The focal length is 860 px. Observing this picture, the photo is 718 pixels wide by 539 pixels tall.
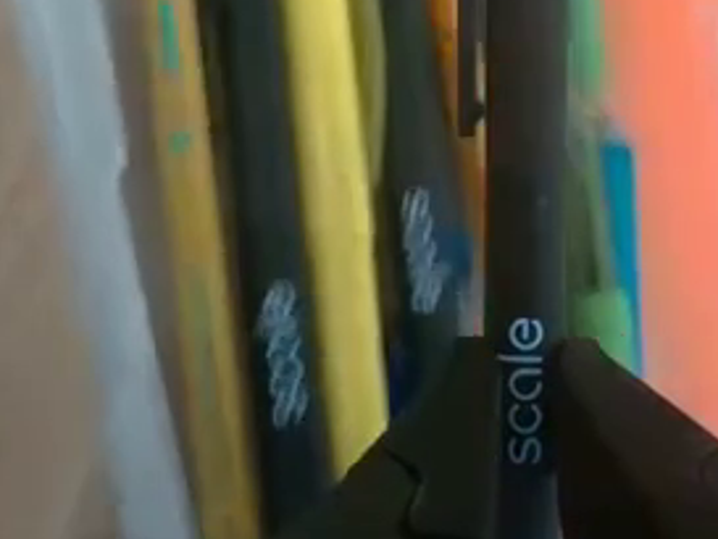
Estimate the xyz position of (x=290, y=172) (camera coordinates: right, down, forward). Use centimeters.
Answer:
(-1.0, -1.4, 12.6)

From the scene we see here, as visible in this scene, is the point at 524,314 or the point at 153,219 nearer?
the point at 524,314

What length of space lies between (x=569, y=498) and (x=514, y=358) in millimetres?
20

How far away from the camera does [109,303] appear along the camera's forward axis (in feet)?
0.409

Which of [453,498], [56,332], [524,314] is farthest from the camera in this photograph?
[56,332]

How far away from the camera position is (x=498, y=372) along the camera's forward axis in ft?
0.315

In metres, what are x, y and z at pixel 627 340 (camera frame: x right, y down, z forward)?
(0.051, 0.013, 0.159)

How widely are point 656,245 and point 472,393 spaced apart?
4.34 inches

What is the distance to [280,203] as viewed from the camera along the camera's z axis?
124 millimetres

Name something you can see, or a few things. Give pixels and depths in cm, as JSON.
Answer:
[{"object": "black pen", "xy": [524, 143], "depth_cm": 9.9}]

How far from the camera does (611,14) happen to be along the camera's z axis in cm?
17.7

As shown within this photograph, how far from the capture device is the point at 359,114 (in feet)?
0.436

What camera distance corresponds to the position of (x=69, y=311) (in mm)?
123

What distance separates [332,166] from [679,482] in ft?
0.244

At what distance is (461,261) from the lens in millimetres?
140

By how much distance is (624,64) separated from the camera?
177 mm

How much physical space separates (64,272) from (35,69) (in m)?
0.028

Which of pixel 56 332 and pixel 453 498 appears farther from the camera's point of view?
pixel 56 332
